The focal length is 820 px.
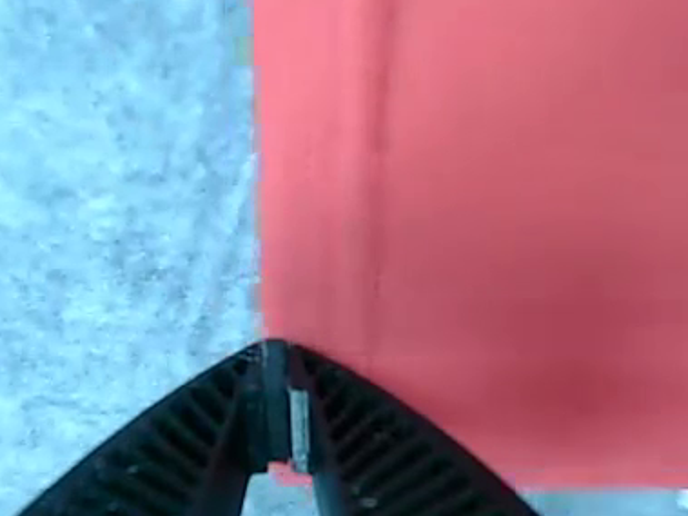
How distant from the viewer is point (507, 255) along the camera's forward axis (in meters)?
0.13

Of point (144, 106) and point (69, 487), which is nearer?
point (69, 487)

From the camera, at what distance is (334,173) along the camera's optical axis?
0.13 m

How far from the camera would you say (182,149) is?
126mm

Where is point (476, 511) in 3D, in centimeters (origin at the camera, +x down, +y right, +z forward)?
(2.8, 1.4, 9.2)

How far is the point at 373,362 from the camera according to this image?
0.454ft

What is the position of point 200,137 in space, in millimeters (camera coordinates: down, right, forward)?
(-19, -22, 125)

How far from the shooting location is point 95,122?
124 millimetres

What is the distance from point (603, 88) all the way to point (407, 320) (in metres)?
0.05

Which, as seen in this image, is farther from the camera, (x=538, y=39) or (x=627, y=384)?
(x=627, y=384)

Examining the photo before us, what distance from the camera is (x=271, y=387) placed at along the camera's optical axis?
11.9cm

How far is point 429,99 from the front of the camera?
0.12 metres

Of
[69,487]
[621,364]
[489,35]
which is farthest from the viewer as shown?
[621,364]

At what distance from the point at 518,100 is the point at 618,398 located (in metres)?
0.05

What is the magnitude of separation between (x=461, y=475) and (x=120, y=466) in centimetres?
4.0

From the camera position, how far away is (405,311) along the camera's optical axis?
0.442 feet

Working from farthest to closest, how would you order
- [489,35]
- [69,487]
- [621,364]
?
[621,364] → [489,35] → [69,487]

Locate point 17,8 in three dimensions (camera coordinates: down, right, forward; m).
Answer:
(-0.036, -0.047, 0.117)

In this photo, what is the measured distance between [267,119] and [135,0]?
25 mm

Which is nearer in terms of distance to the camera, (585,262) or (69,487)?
(69,487)

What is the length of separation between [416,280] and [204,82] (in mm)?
45

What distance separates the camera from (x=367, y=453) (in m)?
0.10

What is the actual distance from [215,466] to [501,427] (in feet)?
0.20
